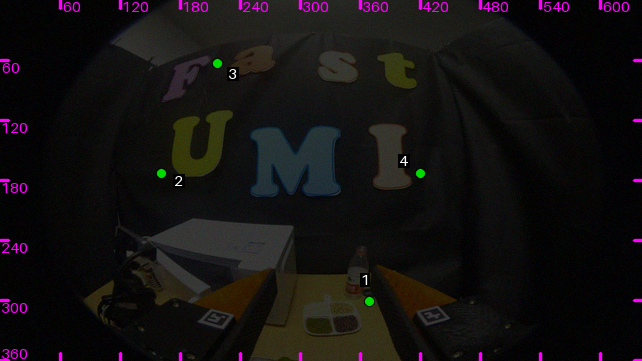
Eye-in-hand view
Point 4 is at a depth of 68 centimetres.
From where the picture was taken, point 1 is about 45 centimetres away.
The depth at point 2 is 62 centimetres.
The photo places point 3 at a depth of 65 centimetres.
